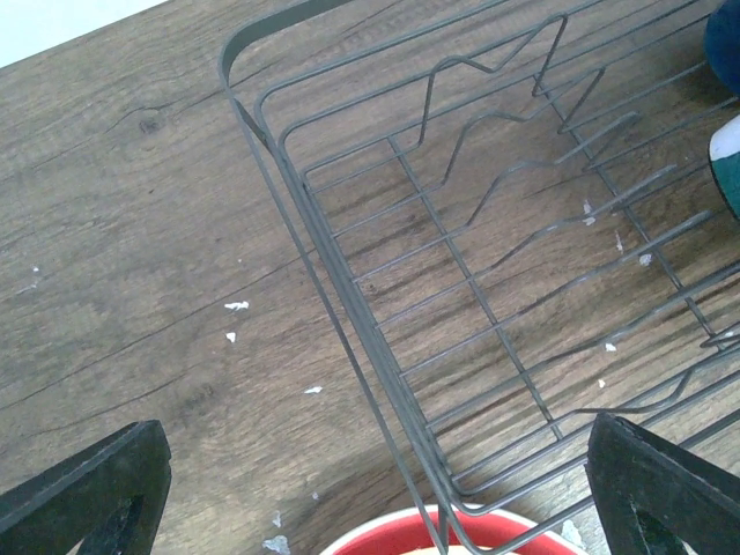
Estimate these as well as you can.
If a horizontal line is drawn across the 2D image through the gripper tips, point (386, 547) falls below it.
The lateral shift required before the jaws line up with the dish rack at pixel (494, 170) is 3.1 inches right.
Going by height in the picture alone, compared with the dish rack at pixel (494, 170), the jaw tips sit lower.
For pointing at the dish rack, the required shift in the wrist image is up.
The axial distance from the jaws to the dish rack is 9.3 inches.
